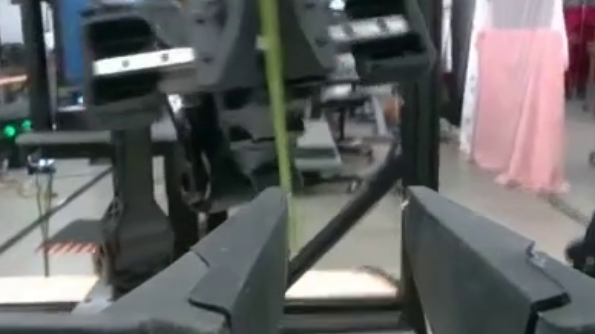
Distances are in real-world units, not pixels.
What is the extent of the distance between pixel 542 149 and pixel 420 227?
4.106m

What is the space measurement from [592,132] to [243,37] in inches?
238.33

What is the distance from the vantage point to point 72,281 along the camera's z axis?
78.5 cm

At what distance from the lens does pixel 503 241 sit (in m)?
0.077

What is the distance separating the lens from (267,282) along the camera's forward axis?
81 millimetres

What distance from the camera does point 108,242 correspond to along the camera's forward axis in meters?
0.601

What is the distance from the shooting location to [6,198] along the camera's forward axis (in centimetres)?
405.7

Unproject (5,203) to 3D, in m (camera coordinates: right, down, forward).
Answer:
(-2.306, 0.279, 3.976)

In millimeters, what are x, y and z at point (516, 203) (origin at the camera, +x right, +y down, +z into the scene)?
(1633, 266, 3693)

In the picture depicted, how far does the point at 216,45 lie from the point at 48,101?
120.1 centimetres

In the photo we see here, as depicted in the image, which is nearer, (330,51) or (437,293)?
(437,293)

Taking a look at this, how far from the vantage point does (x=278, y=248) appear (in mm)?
88

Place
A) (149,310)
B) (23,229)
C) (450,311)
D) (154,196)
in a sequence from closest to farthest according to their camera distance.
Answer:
(149,310), (450,311), (154,196), (23,229)

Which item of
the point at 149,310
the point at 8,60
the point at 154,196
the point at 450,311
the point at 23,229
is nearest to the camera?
the point at 149,310

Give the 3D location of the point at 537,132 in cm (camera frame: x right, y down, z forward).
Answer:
(183.8, -26.6, 374.0)

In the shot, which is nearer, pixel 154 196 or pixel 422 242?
pixel 422 242

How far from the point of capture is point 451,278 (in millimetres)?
88

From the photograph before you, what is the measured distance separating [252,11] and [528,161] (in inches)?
160.70

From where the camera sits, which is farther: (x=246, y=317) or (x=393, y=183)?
(x=393, y=183)

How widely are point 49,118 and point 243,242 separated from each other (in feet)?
4.490

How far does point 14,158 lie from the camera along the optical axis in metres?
4.775

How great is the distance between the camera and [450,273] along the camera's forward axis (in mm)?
88

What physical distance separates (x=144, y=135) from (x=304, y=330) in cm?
31.6
